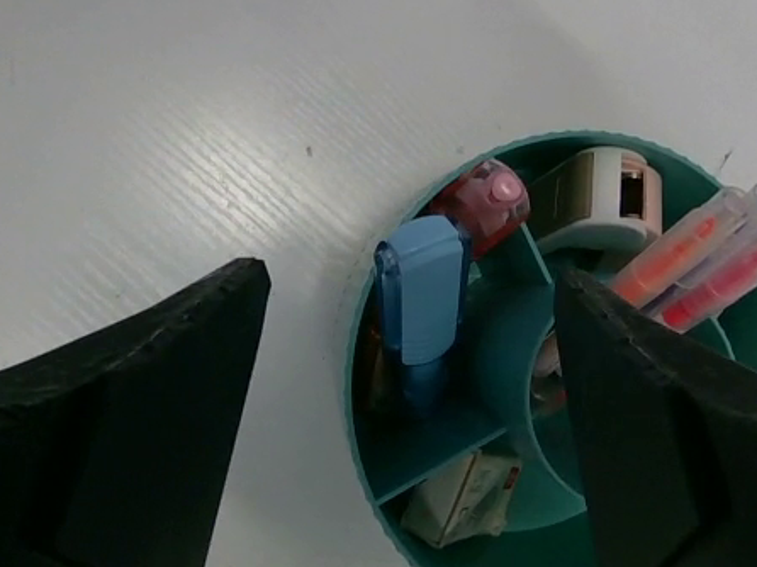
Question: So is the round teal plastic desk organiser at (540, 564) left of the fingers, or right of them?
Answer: right

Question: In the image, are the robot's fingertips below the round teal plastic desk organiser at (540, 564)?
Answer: no

